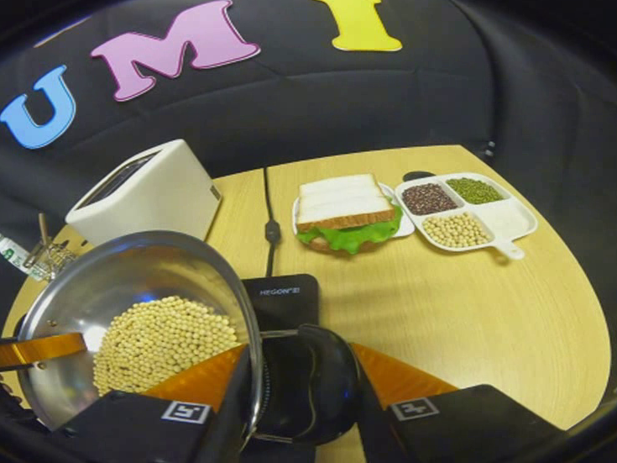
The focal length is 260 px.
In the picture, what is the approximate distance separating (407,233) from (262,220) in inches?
6.96

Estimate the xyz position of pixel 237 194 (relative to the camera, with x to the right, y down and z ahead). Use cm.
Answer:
(-11.2, -6.9, 39.3)

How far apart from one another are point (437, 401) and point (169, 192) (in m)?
0.318

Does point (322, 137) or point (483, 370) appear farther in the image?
point (322, 137)

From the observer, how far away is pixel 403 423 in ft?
0.159

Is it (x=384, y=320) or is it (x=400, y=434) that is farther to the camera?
(x=384, y=320)

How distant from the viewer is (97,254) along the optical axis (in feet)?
0.552

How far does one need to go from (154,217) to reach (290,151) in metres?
0.380

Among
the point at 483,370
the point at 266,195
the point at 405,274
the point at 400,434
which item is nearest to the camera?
the point at 400,434

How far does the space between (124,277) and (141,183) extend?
110 mm

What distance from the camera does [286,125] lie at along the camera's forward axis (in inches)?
19.33

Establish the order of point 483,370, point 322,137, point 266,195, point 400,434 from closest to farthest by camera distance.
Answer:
1. point 400,434
2. point 483,370
3. point 266,195
4. point 322,137

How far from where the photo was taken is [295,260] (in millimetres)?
256

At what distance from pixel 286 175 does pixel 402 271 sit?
0.266 m

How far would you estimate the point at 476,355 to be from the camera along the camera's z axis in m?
0.139

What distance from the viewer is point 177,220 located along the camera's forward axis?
0.275m

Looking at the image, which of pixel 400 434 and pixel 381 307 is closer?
pixel 400 434

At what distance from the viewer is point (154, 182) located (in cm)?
23.9

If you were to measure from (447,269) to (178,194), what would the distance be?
1.030 feet

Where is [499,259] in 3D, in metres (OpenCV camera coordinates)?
(0.200, 0.023, 0.202)

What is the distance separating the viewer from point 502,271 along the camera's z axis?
0.190 m

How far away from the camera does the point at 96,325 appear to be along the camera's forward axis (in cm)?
16.5

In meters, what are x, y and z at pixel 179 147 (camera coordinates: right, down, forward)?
(-0.167, -0.134, 0.287)
